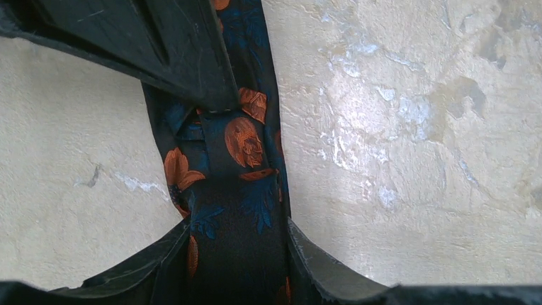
Centering the tool tip on the fabric @ 219,146 calls for a sideways translation of 0.4 in left.
The axial distance from the jaws to the fabric @ 219,146 is 1.1 in.
